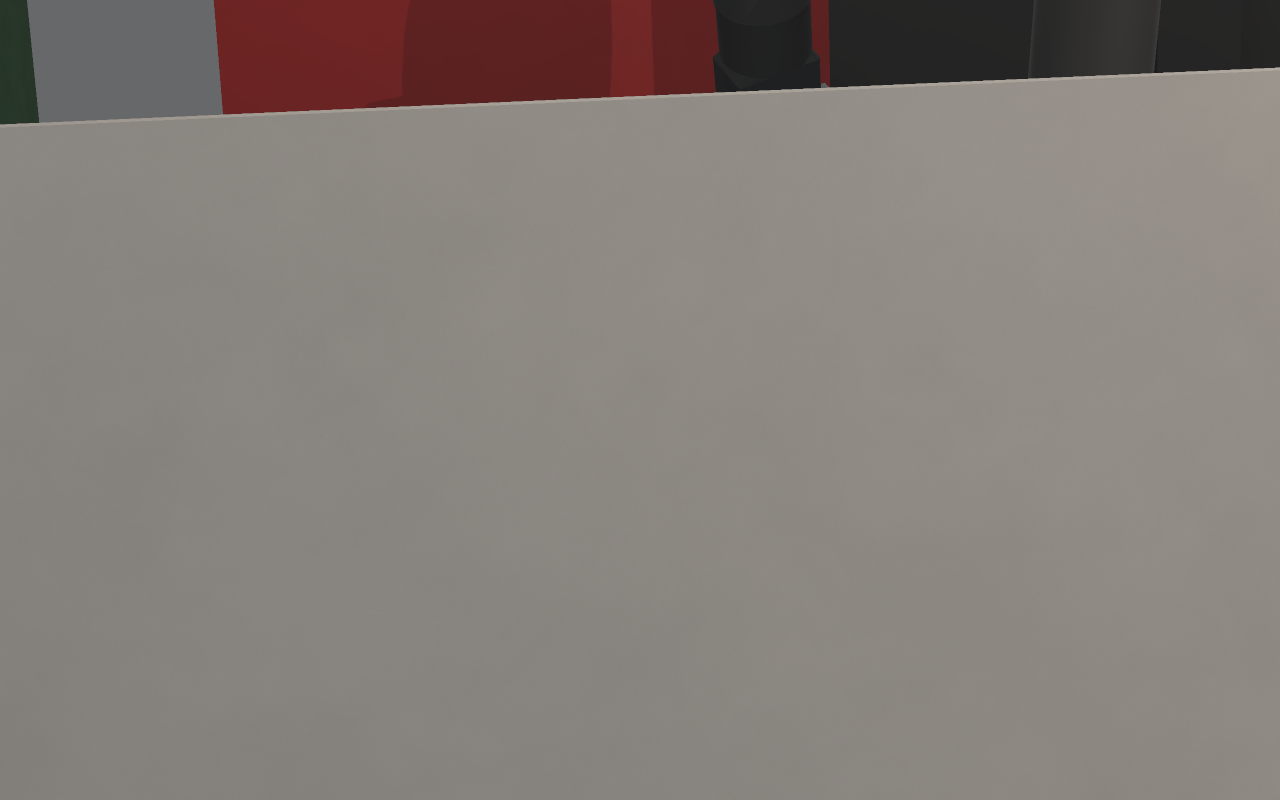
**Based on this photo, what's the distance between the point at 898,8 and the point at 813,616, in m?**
Around 0.86 m.

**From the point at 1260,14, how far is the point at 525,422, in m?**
Around 0.91 m.

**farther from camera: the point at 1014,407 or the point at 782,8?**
The point at 782,8.

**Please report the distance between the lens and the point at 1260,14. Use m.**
Around 1.34 m.

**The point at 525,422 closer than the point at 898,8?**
Yes.

